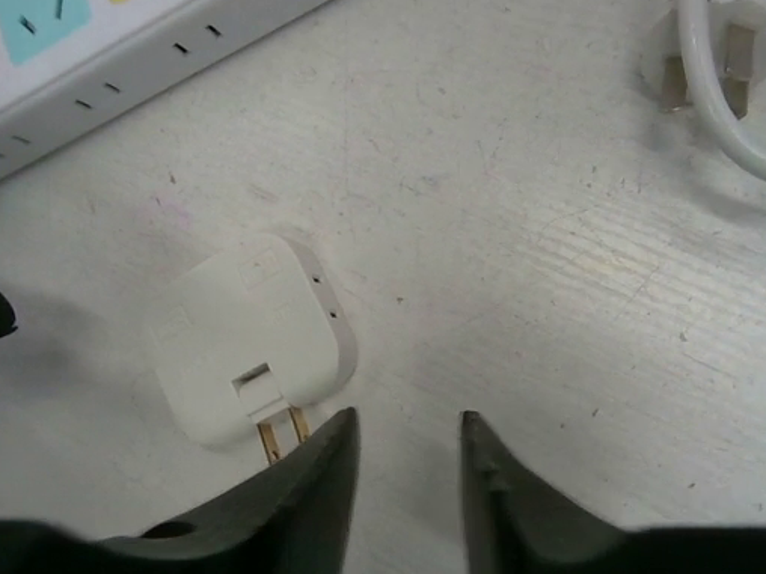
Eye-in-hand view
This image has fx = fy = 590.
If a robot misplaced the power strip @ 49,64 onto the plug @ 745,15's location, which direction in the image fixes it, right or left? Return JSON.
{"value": "left"}
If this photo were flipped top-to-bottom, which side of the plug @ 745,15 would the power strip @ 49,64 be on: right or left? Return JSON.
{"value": "left"}
